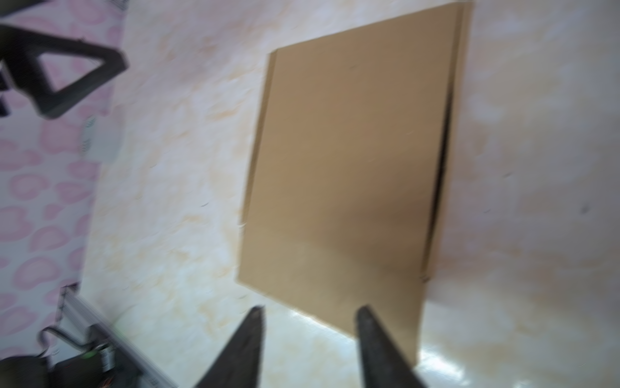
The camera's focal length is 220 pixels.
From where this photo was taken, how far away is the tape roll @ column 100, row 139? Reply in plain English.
17.6 inches, roughly.
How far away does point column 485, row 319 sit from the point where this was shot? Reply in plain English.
Depth: 5.6 inches.
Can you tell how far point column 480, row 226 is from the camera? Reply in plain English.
It's about 5.9 inches away.
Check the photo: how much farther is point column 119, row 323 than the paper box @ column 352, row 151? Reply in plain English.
Just about 9.5 inches.
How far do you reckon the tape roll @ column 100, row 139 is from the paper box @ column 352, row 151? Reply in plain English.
approx 21.7 inches
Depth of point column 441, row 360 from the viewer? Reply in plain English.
Close to 6.0 inches.
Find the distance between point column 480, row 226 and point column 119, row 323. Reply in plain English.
Around 21.8 inches, point to point.
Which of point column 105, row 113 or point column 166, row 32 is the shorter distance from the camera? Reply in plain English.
I'd say point column 166, row 32.
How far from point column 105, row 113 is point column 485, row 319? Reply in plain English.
It comes to 34.1 inches.
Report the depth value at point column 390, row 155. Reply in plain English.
Somewhere near 5.4 inches.
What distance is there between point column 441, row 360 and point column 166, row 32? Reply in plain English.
I'd say 24.0 inches.
